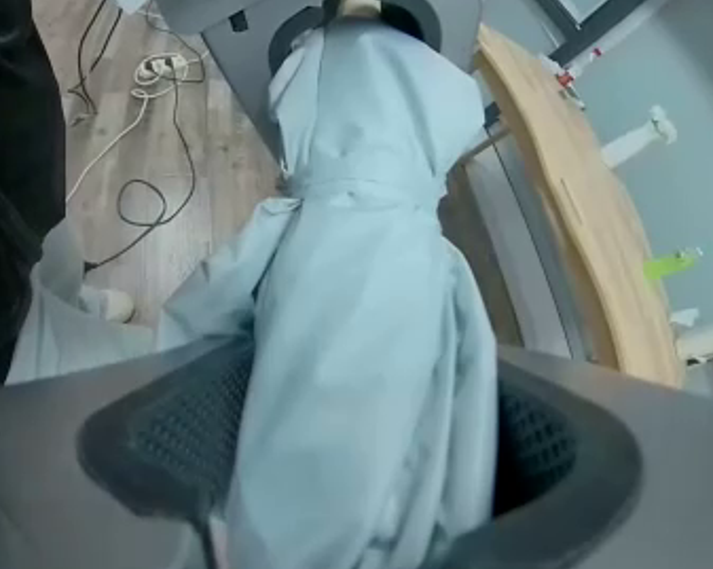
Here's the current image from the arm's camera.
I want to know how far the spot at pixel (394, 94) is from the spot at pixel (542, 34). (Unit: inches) 84 inches
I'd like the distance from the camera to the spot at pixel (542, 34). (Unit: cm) 133 centimetres
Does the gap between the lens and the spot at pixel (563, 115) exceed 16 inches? Yes
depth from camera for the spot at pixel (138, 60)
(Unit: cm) 86 centimetres
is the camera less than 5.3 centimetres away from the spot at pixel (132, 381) No
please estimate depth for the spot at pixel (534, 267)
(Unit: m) 1.48 metres
